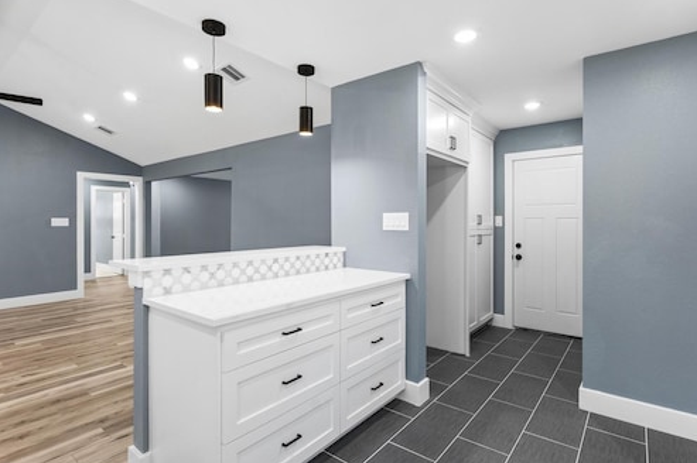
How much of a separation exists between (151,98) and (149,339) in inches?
146

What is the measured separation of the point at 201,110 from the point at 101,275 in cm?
625

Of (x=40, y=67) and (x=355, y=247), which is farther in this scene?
(x=40, y=67)

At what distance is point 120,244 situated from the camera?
9.37 metres

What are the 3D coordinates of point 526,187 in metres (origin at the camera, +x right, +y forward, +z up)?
(2.15, 4.22, 0.54)

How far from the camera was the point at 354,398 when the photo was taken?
2.21 meters

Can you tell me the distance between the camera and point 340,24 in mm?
2137

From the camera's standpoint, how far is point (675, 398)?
7.30 feet

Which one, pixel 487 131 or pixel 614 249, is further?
pixel 487 131

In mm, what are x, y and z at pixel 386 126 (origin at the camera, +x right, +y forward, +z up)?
(304, 2747, 825)

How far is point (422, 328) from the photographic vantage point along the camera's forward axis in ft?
8.86

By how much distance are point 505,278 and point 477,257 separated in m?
0.68

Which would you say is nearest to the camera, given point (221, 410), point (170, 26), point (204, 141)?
point (221, 410)

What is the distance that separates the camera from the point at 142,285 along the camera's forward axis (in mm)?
1856

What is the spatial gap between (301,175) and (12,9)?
316cm

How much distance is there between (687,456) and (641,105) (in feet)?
6.96

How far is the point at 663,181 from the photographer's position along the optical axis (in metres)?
2.21

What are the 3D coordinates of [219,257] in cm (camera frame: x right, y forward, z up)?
(-78, 223, -16)

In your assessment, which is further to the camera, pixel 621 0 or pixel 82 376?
pixel 82 376

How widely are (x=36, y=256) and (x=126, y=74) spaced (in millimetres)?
3822

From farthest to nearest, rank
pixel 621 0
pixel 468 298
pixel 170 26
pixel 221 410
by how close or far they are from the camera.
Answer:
pixel 468 298
pixel 170 26
pixel 621 0
pixel 221 410

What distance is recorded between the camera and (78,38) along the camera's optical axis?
11.6 feet

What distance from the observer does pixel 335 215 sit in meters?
3.13
